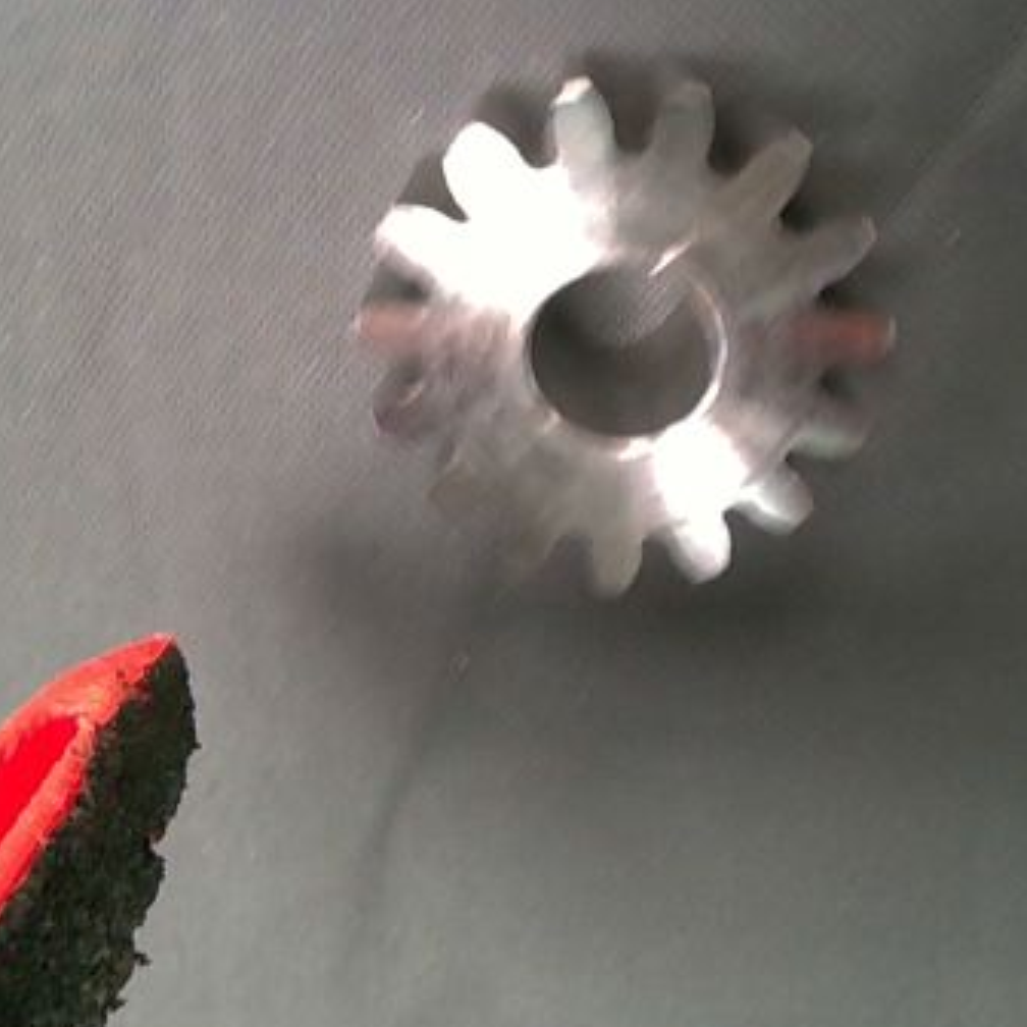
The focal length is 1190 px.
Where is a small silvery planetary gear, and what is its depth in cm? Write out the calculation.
Location: (539, 478)
Opposite edges: (475, 523), (764, 144)
Apparent span = √((764 - 475)² + (523 - 144)²) = 477 px
Actual span ≈ 4.4 cm
Distance from the camera = focal length · actual span / apparent span = 1190 · 4.4 / 477 = 11.0 cm
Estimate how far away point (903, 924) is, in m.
0.15
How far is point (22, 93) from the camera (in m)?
0.11
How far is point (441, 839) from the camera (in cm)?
14.0
